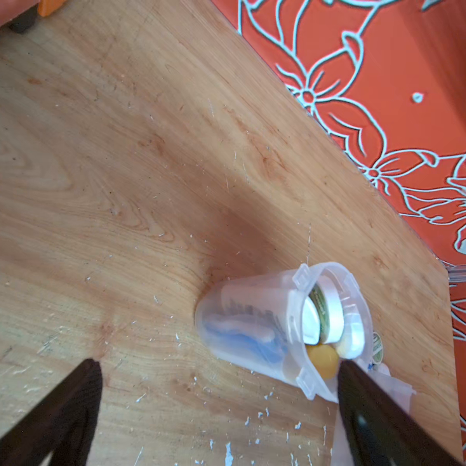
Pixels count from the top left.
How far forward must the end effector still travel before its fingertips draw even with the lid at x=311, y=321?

Close to 0.079m.

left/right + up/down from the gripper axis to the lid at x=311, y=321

It's 0.064m to the right and 0.057m down in the gripper's frame.

